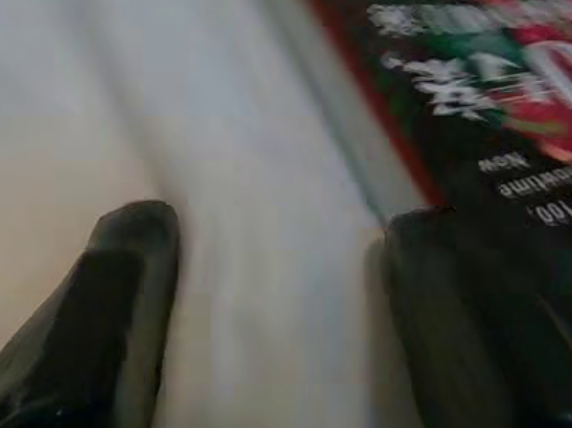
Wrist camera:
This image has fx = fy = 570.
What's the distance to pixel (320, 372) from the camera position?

0.094 m

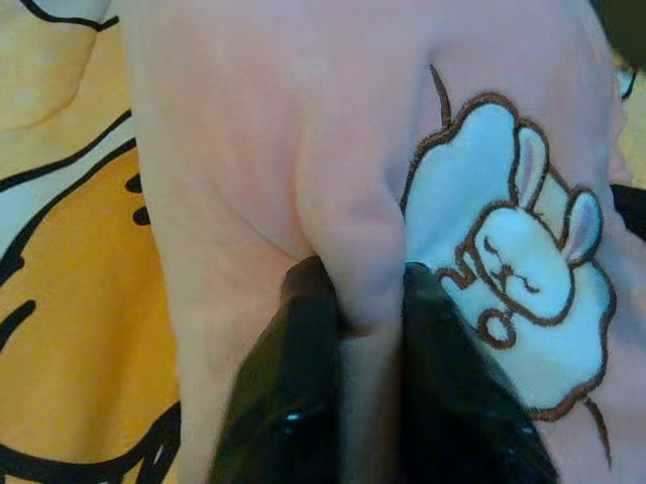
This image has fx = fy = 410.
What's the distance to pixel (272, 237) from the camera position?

0.098 m

